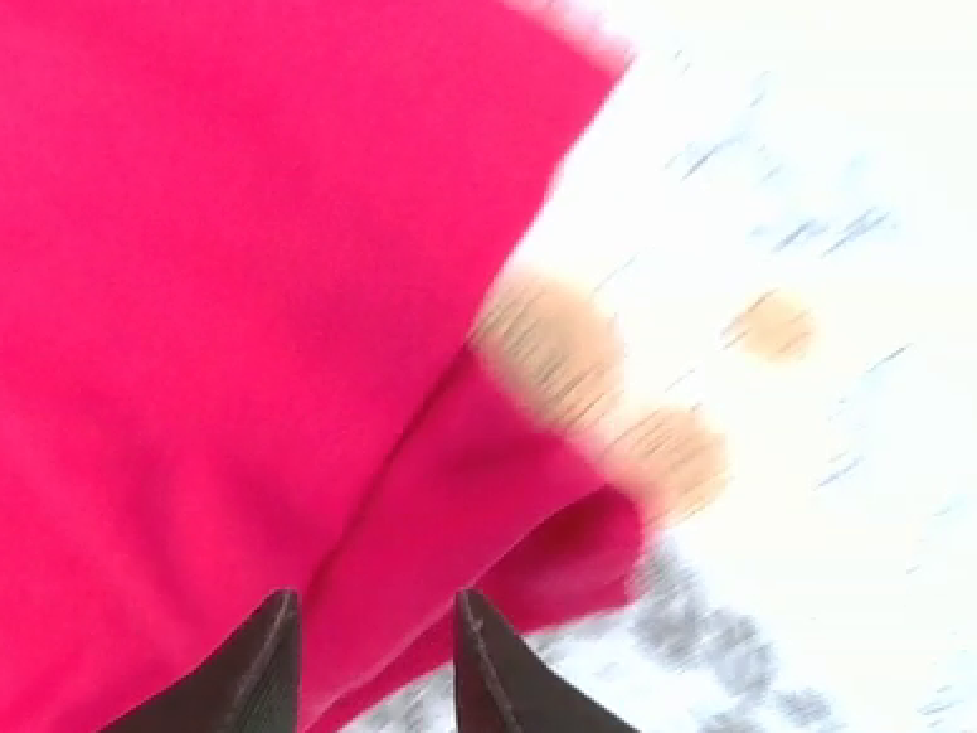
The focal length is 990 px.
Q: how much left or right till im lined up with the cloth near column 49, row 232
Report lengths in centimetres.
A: left by 7.4 centimetres
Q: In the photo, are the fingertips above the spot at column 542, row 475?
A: no
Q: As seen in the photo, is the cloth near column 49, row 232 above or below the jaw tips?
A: above
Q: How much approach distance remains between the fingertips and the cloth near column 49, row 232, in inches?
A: ~4.1 inches
